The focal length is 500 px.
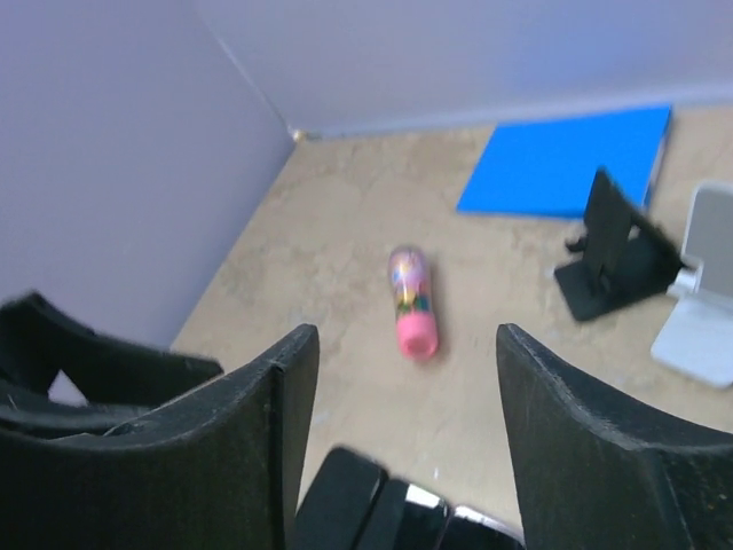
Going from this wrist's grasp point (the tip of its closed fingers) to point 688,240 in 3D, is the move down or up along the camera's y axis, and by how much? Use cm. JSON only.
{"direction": "up", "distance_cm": 4.6}

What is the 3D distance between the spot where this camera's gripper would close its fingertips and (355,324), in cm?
45.9

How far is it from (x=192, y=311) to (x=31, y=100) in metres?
0.349

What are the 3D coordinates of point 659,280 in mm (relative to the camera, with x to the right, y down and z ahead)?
(269, 5, 434)

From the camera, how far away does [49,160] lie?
0.659 m

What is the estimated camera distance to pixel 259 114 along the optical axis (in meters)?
0.901

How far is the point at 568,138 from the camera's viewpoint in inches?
23.37

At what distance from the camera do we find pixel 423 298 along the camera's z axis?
0.532 metres

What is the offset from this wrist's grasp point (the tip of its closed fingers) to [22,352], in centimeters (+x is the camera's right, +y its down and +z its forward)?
(-20.0, 2.5, 13.9)

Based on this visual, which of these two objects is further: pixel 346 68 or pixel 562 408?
pixel 346 68

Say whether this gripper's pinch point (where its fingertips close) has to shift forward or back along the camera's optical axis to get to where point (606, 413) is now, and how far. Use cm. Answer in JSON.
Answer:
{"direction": "back", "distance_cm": 7.1}

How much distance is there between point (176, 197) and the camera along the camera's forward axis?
2.596 feet

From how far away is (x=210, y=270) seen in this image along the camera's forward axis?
0.842 m

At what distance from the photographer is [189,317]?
78.7cm

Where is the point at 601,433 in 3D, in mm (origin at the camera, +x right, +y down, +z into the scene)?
(33, 22, 67)

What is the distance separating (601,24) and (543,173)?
0.174 metres

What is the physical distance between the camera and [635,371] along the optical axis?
41.1cm

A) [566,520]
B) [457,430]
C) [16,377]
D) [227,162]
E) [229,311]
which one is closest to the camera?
[566,520]

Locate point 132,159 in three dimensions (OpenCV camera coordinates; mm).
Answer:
(-330, -163, 736)

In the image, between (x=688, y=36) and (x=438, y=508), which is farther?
(x=688, y=36)

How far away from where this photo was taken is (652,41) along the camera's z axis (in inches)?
20.76

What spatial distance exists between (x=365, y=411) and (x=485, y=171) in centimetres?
34.0

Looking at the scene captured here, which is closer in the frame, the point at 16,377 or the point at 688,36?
the point at 16,377

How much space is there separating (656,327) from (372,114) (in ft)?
1.857

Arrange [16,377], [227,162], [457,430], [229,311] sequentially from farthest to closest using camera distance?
1. [227,162]
2. [229,311]
3. [457,430]
4. [16,377]

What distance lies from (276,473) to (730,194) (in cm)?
37.2

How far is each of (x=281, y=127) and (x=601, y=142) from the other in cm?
58.9
